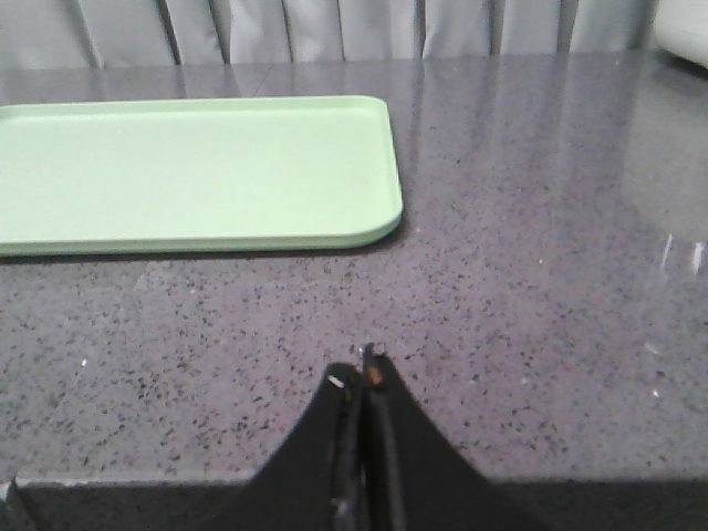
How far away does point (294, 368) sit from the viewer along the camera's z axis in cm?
22.0

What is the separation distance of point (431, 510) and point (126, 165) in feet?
1.291

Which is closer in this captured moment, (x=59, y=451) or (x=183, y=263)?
(x=59, y=451)

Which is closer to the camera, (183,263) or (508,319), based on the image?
(508,319)

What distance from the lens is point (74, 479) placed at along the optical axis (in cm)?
18.0

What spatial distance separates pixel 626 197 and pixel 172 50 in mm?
603

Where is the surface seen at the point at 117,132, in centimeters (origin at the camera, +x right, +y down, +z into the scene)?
(-20.0, -10.4, 47.1)

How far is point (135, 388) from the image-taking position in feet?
0.701

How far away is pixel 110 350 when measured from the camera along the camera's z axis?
234mm

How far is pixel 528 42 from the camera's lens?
708mm

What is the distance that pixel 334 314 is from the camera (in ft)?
0.818

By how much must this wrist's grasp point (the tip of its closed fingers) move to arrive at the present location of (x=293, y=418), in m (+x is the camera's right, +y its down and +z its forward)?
(-0.024, 0.028, 0.081)

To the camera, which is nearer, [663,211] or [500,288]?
[500,288]

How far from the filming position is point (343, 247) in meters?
0.295

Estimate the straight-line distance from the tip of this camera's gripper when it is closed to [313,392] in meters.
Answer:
0.096

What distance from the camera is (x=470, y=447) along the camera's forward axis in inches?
7.24

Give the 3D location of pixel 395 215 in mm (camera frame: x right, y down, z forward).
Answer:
(25, -21, 300)

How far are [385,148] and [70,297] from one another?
9.64 inches

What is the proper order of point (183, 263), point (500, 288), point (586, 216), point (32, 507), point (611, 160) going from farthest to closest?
point (611, 160) > point (586, 216) > point (183, 263) > point (500, 288) > point (32, 507)

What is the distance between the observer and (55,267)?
294 millimetres

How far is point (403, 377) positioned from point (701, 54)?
528mm

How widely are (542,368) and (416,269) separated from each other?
8.6 centimetres

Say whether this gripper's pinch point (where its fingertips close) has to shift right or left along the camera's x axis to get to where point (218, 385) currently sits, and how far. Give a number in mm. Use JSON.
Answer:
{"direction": "left", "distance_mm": 55}

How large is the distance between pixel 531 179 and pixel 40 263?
1.001 ft

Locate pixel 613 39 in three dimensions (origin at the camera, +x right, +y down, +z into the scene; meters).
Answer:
(0.334, -0.271, 0.699)

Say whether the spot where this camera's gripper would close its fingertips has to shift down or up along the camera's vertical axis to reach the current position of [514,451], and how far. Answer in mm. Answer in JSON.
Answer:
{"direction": "down", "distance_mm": 34}

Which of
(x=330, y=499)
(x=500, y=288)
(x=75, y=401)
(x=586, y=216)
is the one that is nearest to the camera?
(x=330, y=499)
